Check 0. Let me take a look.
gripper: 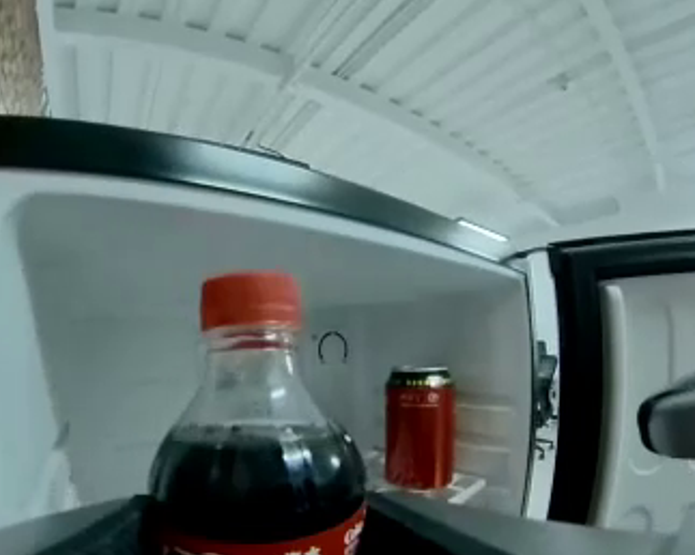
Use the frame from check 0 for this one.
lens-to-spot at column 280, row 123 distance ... 225 cm.
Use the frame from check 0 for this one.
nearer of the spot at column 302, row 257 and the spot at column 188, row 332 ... The spot at column 302, row 257.
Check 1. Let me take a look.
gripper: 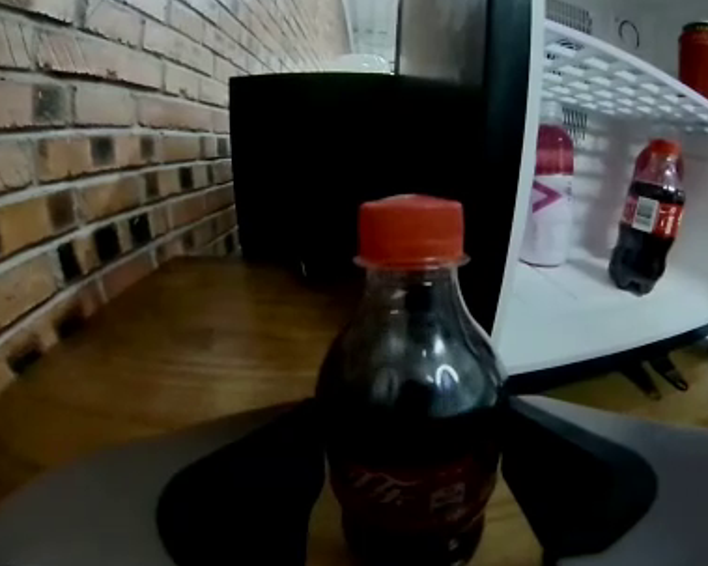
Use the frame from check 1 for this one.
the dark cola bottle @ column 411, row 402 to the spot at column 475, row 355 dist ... 3 cm.
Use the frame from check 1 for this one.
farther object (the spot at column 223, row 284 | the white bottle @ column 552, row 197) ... The spot at column 223, row 284.
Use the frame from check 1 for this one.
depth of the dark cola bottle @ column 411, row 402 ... 8 cm.
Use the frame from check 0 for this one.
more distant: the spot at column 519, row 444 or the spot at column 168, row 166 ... The spot at column 519, row 444.
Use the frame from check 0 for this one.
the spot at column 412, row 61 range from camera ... 196 cm.
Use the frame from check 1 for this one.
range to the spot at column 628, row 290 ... 21 cm.
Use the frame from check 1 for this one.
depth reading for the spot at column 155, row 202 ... 42 cm.
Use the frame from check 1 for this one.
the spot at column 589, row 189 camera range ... 30 cm.
